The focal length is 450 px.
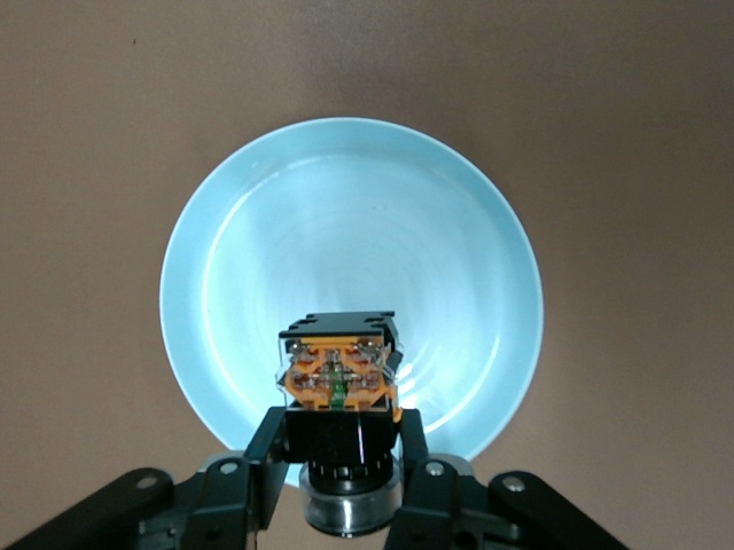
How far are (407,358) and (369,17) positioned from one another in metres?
0.17

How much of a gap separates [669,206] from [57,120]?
1.034 ft

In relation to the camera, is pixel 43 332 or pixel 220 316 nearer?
pixel 220 316

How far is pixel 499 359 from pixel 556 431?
0.175 feet

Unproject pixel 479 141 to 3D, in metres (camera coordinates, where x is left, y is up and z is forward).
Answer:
(-0.053, 0.067, 0.215)

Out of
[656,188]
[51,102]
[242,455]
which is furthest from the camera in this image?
[51,102]

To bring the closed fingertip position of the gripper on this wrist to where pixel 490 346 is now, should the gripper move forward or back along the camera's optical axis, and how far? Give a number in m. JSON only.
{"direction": "forward", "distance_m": 0.058}

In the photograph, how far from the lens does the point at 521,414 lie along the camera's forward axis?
0.761ft

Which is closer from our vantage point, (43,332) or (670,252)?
(670,252)

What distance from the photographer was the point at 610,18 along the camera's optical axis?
0.662ft

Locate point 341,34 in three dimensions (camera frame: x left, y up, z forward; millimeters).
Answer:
(14, 119, 215)

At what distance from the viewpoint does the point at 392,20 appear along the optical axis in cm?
21.2

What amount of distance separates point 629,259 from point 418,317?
10.7 cm

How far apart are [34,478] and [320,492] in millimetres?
240

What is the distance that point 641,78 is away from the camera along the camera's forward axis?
20.4 centimetres

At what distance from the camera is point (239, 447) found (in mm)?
230

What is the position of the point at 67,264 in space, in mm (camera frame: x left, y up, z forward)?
(170, 9, 247)

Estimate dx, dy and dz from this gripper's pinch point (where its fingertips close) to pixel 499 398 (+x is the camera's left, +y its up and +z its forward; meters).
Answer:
(-0.073, 0.004, 0.053)

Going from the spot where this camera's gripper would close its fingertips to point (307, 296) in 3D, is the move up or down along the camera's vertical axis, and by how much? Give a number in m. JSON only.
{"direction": "up", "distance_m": 0.054}

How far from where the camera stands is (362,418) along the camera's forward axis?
0.13 m

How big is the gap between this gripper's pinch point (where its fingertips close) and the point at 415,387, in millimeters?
73

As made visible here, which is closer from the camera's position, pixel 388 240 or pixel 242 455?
pixel 242 455

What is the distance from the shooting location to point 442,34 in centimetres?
21.0

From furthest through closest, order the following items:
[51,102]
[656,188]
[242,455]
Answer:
[51,102] > [656,188] > [242,455]

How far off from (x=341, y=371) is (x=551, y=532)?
6.7cm

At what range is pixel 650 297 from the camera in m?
0.22

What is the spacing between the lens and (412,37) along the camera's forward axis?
0.695ft
